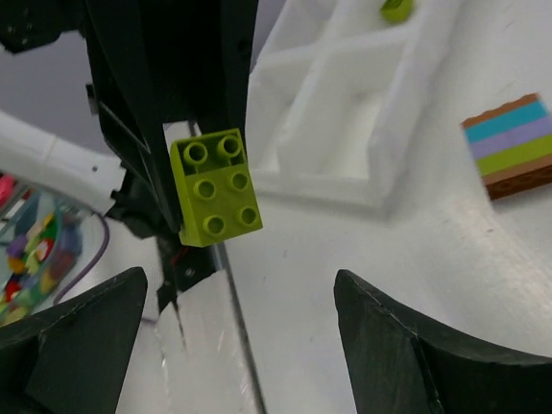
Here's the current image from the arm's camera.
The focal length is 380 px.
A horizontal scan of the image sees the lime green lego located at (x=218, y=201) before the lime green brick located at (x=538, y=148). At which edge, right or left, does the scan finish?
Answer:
right
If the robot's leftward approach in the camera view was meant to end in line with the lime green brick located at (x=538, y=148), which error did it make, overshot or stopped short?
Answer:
overshot
